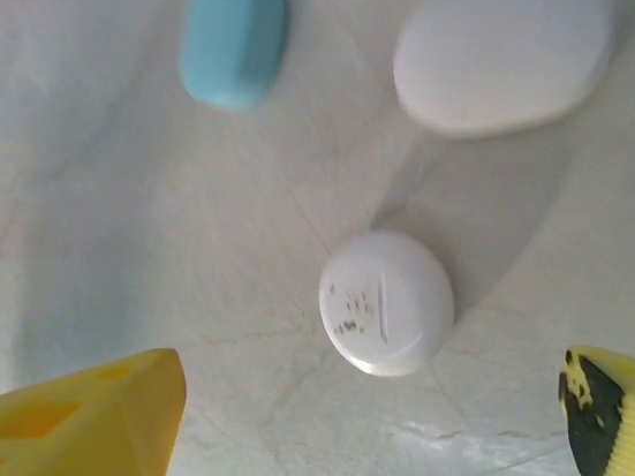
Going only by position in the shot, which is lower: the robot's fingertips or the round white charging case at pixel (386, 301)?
The robot's fingertips
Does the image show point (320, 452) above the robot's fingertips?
No
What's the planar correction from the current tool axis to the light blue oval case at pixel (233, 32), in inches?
Left 2.1 in and up 2.1 in
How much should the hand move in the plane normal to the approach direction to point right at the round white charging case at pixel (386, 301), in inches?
Right 0.2 in and down 0.9 in
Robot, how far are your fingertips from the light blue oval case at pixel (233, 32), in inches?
5.6 in
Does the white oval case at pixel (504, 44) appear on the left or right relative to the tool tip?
Right
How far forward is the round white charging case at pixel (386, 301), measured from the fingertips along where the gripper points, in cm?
5.1 cm
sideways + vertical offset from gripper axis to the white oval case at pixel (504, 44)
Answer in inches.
Right 1.4 in and up 2.2 in
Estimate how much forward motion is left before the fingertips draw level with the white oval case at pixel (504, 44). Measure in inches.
2.2 in
